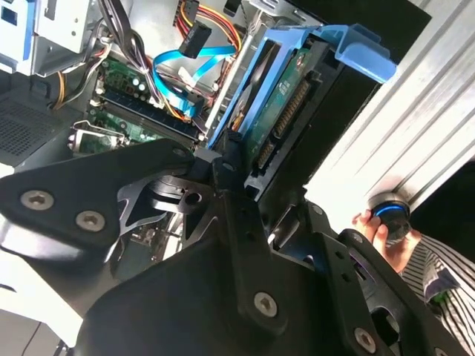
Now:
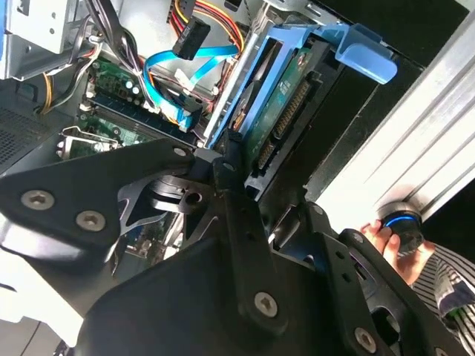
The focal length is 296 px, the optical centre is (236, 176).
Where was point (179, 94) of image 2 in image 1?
[182, 91]
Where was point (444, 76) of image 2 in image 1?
[426, 74]
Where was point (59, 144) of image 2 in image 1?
[70, 138]
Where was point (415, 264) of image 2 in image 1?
[403, 251]
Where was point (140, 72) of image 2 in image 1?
[147, 70]
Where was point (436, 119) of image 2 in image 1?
[420, 114]
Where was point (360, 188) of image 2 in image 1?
[351, 179]
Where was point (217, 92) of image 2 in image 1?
[216, 88]
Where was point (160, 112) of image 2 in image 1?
[165, 107]
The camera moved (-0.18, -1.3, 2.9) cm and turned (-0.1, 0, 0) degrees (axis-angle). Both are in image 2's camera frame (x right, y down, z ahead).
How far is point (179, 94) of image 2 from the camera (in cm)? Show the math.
Match in image 1: (182, 91)
Lens distortion: small
Without the rotation = (182, 91) rotated by (0.1, 0, 0) degrees = (182, 90)
Disparity in y = 90 − 94 = -4 px, too small to triangulate
Depth by eye ≈ 31.7 cm
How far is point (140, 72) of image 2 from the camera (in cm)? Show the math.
Match in image 1: (147, 70)
Lens distortion: small
Without the rotation = (147, 70) rotated by (0.1, 0, 0) degrees = (147, 69)
Disparity in x = 147 − 140 = 7 px, too small to triangulate
Depth by eye ≈ 28.7 cm
